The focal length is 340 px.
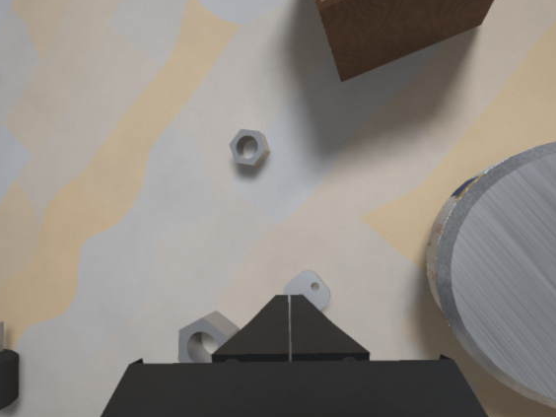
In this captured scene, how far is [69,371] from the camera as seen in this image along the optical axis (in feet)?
0.66

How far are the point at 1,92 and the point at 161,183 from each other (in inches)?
5.19

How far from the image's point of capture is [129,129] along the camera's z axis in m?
0.19

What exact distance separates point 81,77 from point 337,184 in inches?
6.37

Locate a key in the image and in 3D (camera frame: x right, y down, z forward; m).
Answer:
[308, 290], at (0.014, 0.038, 0.156)

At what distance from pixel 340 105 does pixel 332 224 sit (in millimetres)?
54

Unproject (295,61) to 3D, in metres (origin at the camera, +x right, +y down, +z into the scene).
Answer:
(0.009, -0.070, 0.164)

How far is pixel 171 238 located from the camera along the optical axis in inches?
7.18

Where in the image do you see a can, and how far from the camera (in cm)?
(547, 273), 10.3 cm

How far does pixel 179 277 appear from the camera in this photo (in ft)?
0.59

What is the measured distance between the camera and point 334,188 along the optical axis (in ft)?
0.52

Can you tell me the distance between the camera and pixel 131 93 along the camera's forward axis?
0.628ft

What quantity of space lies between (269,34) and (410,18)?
0.236 ft

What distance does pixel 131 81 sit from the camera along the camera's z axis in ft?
0.63

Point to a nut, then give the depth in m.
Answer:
(194, 341), 0.170 m

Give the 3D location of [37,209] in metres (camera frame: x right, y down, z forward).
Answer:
(-0.145, 0.001, 0.210)

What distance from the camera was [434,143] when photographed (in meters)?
0.14
